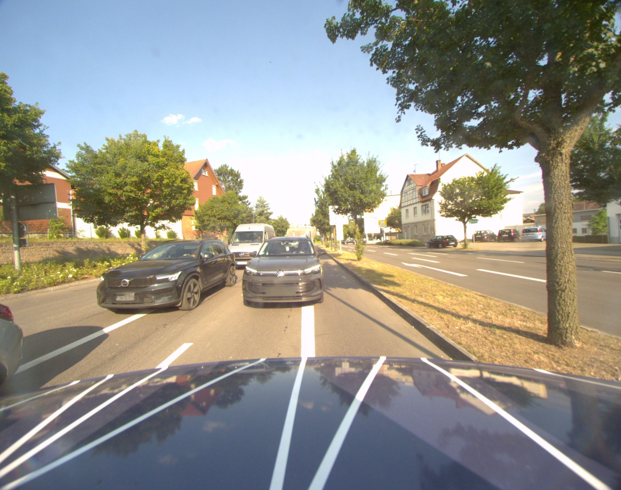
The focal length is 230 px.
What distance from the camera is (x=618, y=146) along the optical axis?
10827 millimetres

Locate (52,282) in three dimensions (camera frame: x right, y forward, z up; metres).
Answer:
(-9.36, 8.13, -1.35)

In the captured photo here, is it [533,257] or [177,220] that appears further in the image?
[177,220]

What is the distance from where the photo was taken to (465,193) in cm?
2162

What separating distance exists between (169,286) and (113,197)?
1204 centimetres

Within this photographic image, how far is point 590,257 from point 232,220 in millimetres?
27128

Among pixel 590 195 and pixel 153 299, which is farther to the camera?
pixel 590 195

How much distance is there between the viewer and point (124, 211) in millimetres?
13332

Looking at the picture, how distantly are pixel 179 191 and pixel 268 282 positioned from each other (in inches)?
531

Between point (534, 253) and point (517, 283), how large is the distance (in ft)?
42.1

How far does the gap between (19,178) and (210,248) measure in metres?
7.86

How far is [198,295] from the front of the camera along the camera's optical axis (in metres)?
5.59

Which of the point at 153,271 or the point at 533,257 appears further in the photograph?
the point at 533,257

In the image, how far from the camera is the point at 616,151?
11.6 meters

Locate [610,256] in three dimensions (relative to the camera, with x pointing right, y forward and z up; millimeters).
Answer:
(16493, 13340, -634)

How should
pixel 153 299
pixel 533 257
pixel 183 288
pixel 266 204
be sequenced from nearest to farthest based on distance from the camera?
pixel 153 299 → pixel 183 288 → pixel 533 257 → pixel 266 204

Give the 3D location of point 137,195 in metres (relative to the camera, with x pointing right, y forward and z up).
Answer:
(-10.80, 14.05, 3.08)

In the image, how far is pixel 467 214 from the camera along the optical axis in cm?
2186

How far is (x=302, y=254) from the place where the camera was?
23.0 ft

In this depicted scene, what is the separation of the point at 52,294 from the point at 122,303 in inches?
240

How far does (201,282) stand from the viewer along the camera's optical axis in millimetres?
5741

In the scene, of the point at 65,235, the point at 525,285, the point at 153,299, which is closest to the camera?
the point at 153,299

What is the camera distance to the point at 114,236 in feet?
77.0
